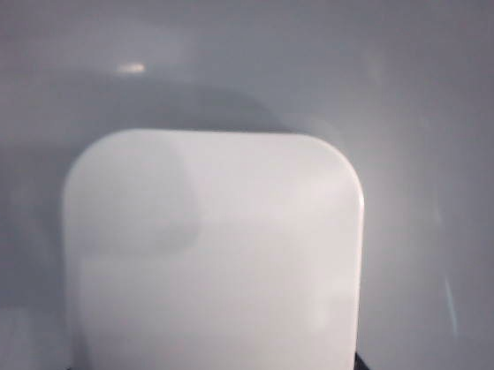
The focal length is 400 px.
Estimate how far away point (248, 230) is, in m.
0.085
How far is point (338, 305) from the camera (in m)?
0.091
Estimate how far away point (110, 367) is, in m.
0.082
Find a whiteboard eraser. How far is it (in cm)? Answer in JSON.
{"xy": [213, 274], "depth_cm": 8.4}
